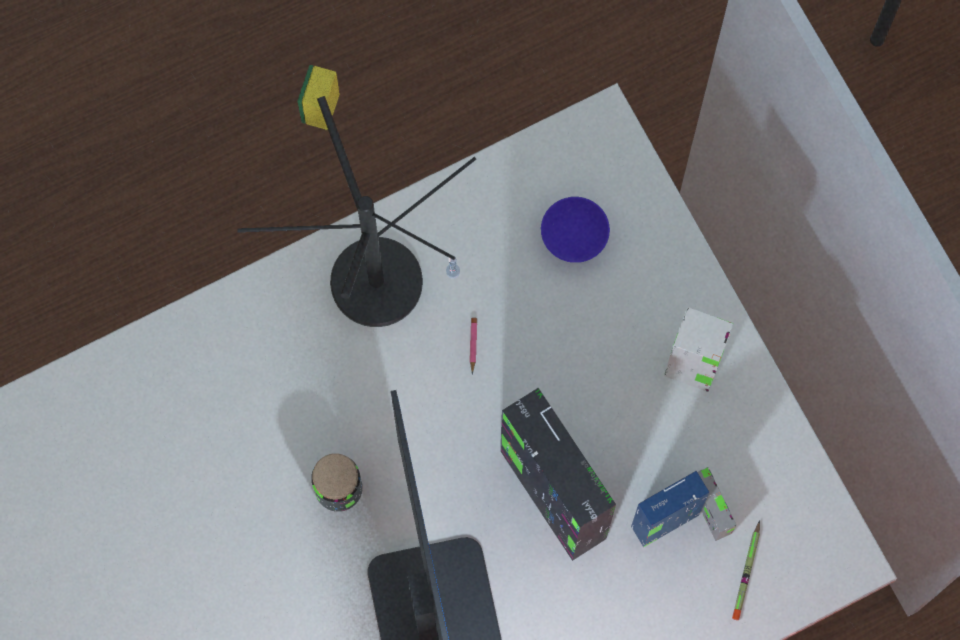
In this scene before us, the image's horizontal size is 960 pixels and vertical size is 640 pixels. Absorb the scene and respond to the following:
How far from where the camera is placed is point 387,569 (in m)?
3.655

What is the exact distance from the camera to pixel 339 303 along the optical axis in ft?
12.311

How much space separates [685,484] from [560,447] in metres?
0.202

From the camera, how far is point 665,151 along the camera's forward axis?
4816 mm

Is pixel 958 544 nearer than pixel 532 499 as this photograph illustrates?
No

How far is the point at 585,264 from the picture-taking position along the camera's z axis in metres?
3.783

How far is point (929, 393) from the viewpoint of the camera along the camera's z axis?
3770 millimetres

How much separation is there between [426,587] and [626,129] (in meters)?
0.846

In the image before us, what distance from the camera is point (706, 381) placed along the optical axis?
12.069ft

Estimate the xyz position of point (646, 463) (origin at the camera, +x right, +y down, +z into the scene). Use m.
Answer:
(0.244, 0.210, 3.705)

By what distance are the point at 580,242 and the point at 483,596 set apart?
0.553m

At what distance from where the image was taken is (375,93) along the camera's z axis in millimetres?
4845

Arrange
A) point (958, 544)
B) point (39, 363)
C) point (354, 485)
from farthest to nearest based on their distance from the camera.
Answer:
point (39, 363) → point (958, 544) → point (354, 485)

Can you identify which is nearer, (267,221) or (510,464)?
(510,464)

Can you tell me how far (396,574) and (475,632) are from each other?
0.142 meters

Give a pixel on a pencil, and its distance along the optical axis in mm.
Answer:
(473,343), 3742 mm

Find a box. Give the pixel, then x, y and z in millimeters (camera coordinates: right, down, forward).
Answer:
(716, 508), at (338, 269, 3616)

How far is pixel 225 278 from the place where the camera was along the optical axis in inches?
148.69

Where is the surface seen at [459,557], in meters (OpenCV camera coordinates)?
(-0.030, 0.344, 3.660)
